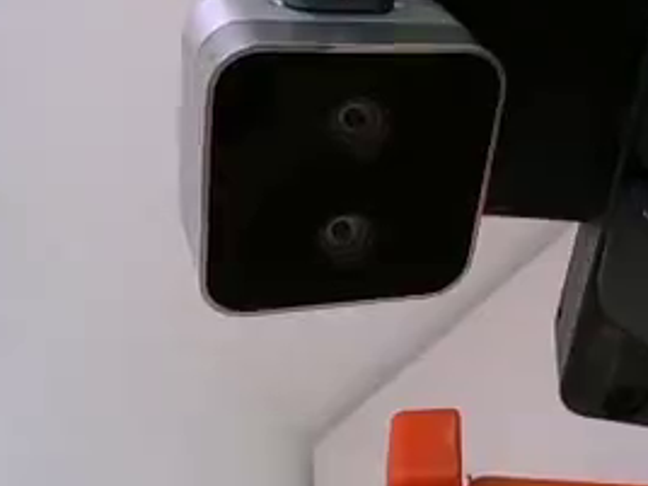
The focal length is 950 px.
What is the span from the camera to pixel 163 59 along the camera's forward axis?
2.910 ft

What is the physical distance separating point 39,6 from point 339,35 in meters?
0.804

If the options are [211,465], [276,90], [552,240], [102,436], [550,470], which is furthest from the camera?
[552,240]

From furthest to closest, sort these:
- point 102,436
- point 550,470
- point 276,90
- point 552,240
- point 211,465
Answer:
point 552,240
point 211,465
point 102,436
point 550,470
point 276,90

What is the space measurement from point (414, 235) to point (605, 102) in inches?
1.59

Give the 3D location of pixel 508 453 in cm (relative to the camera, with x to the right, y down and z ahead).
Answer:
(15.1, 17.0, 76.3)

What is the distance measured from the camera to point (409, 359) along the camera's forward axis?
1.008 metres

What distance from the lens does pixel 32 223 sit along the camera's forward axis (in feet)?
3.107

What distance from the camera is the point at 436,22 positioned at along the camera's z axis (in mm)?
134

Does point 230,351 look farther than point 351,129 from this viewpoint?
Yes

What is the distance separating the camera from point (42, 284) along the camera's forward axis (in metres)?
0.896

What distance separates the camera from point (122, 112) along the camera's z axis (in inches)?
35.63

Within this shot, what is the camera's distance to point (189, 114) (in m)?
0.135

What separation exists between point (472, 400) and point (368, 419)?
15.7 centimetres

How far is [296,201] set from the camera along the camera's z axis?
0.442 ft

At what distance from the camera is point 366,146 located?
133mm

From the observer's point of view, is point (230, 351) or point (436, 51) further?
point (230, 351)

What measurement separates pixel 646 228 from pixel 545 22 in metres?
0.040

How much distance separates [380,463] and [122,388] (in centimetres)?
24.7

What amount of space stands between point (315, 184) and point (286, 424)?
3.026ft

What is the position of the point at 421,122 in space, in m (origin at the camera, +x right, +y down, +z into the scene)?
(0.014, -0.017, 0.133)

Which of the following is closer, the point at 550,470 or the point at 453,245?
the point at 453,245

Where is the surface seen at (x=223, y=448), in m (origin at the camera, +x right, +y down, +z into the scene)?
(-0.091, 0.193, 0.923)
